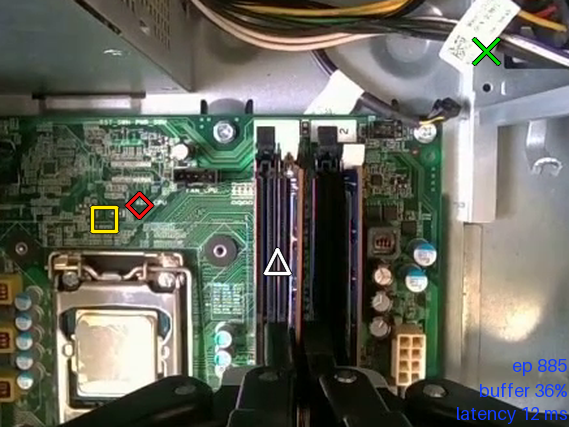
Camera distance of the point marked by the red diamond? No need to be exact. 19 centimetres
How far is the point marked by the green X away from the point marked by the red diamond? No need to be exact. 13 centimetres
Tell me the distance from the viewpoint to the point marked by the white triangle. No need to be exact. 16 centimetres
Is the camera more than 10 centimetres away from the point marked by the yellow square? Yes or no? yes
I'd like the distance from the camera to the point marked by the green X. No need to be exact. 17 centimetres
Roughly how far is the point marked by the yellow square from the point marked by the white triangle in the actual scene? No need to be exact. 7 centimetres
